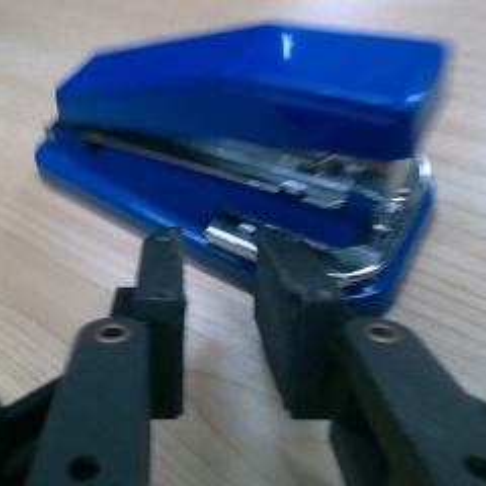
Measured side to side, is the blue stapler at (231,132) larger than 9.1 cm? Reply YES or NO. NO
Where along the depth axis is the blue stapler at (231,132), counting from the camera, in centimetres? It's about 9.7 cm away.
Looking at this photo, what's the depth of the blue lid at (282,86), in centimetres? The camera is 8.1 cm from the blue lid at (282,86).
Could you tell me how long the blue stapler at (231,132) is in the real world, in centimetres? 13.1 cm end to end.
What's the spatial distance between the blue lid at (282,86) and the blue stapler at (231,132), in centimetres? Estimated: 1.8 cm.
